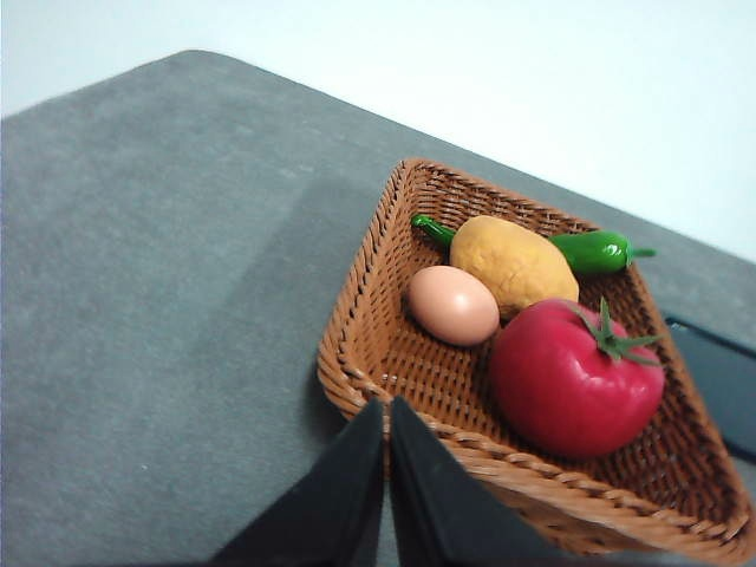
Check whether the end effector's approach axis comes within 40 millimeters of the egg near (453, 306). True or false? false
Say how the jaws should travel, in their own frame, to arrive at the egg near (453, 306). right 37 millimeters; down 50 millimeters; forward 182 millimeters
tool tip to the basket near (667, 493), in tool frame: right 132 millimeters; down 111 millimeters; forward 99 millimeters
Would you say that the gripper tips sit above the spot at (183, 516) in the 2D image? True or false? true
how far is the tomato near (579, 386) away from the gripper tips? 151 millimeters
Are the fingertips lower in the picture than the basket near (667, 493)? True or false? false
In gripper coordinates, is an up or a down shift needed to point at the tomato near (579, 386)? down
